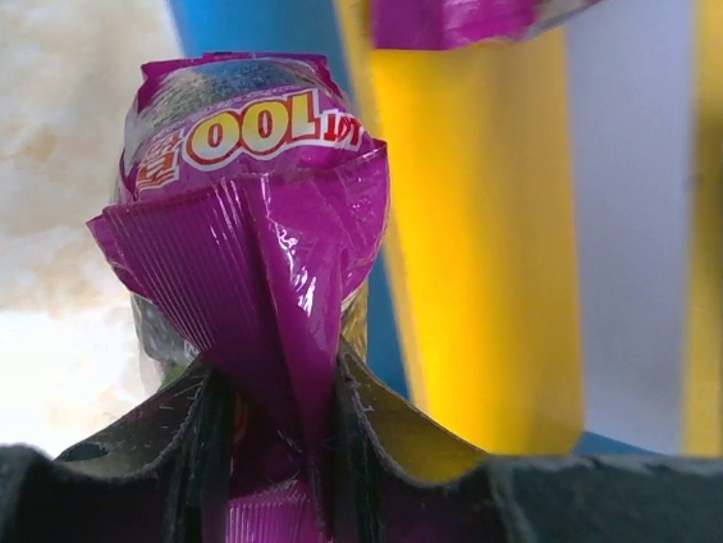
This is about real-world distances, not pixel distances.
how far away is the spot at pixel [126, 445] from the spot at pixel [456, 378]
I'd say 0.286 m.
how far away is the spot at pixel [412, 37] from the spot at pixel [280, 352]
I'd say 0.157 m.
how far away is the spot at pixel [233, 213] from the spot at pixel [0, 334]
I'd say 0.245 m.
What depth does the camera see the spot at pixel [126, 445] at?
Looks like 0.071 m.
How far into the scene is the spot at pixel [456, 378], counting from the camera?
0.341 m from the camera.
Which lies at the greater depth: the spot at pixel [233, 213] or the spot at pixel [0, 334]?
Probably the spot at pixel [0, 334].
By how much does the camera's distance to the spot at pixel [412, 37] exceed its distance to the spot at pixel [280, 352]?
Roughly 0.110 m farther from the camera.
